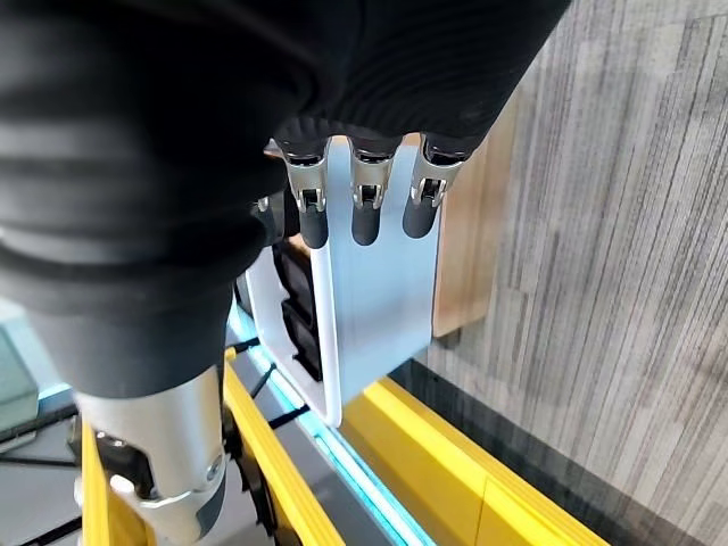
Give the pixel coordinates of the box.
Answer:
[375,308]

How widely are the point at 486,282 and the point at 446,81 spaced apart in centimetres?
71.7

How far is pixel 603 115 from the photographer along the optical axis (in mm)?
484

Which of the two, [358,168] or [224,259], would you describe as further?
[358,168]

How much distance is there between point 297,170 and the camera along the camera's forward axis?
0.460ft

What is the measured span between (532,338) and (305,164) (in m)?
0.712

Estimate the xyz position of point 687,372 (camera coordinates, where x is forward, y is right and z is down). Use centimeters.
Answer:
(53.0, 50.6, 12.2)

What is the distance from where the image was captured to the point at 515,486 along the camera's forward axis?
640 millimetres

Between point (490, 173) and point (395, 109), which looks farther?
point (490, 173)

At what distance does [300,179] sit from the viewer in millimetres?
146

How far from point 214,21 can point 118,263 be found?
0.034 m

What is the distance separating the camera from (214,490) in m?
0.084

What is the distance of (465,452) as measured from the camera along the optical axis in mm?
699

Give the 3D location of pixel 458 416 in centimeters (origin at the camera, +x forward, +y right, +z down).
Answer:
(100.3, 31.2, 35.3)

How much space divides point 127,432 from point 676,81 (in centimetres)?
61.2

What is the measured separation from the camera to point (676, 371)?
1.775 feet

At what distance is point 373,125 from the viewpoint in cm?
8.1

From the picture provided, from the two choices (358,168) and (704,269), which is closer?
(358,168)
